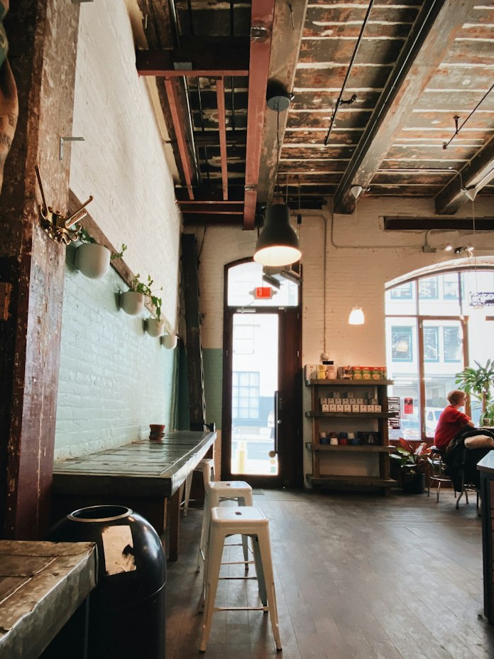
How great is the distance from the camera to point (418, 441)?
749cm

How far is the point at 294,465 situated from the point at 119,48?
5.44m

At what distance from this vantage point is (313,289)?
7050 millimetres

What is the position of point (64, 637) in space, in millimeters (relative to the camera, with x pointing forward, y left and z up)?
(841, 399, -673)

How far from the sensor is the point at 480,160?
633 centimetres

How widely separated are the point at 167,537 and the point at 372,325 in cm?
470

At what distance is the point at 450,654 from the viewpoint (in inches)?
75.7

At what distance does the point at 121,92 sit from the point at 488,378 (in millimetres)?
6914

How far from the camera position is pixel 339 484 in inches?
242

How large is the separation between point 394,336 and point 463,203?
237 centimetres

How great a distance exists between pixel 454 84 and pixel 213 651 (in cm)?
573

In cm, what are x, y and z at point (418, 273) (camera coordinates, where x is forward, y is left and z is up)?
(758, -288, 88)

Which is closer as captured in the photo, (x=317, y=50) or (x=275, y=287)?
(x=317, y=50)

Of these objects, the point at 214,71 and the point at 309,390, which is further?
the point at 309,390

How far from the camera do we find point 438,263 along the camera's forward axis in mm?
7404

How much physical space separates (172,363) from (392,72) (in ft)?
13.5

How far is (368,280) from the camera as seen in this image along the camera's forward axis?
7158 mm

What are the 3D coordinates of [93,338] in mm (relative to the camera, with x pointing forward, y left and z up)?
(2575, 930, -70)

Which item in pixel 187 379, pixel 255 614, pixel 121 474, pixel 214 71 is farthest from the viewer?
pixel 187 379

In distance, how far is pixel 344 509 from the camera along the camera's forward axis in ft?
16.8

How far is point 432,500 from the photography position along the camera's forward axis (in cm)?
586

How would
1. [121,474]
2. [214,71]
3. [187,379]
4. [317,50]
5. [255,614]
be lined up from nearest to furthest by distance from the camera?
[121,474] < [255,614] < [214,71] < [317,50] < [187,379]

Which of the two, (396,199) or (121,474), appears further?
(396,199)
